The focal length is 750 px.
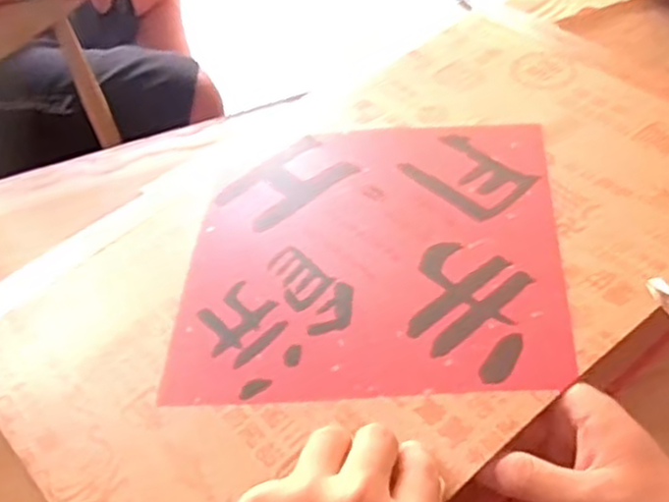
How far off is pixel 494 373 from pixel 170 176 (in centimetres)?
32.2

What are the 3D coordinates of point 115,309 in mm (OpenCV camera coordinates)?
(-143, 39, 492)

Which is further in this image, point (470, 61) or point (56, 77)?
point (56, 77)

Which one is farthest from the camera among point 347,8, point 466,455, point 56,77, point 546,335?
point 347,8

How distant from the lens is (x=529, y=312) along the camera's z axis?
0.427m

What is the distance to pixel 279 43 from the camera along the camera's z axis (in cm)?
260.9

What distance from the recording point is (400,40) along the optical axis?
2305 mm

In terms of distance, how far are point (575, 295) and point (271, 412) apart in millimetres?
188

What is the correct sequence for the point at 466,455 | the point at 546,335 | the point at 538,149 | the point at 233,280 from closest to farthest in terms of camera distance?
the point at 466,455, the point at 546,335, the point at 233,280, the point at 538,149

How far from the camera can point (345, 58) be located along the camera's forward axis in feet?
7.882

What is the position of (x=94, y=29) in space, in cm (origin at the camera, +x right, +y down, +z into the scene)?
(-40.9, -37.5, 133.0)

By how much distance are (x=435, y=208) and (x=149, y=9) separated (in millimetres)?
1063

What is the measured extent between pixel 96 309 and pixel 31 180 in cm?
19.6

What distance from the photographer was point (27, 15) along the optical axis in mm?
909

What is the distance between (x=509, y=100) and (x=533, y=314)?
21.5cm

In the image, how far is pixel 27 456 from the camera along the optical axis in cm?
43.0

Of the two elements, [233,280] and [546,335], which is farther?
[233,280]

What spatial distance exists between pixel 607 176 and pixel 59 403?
380 mm

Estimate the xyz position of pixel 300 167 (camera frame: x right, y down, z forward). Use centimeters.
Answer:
(-2.5, -6.0, 56.0)

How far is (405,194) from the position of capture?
0.519 meters

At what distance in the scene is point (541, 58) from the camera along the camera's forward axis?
24.16 inches

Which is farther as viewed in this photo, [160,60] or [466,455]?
[160,60]

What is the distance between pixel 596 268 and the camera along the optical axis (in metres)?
0.448
